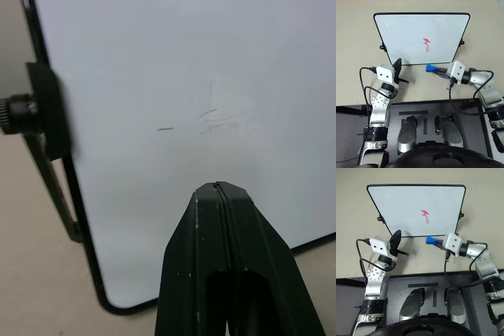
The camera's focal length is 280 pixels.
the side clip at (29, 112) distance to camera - 10.4 centimeters.
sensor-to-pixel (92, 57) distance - 11.1 centimeters.
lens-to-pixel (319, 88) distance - 13.9 centimeters.
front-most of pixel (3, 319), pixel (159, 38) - Pixel (159, 38).
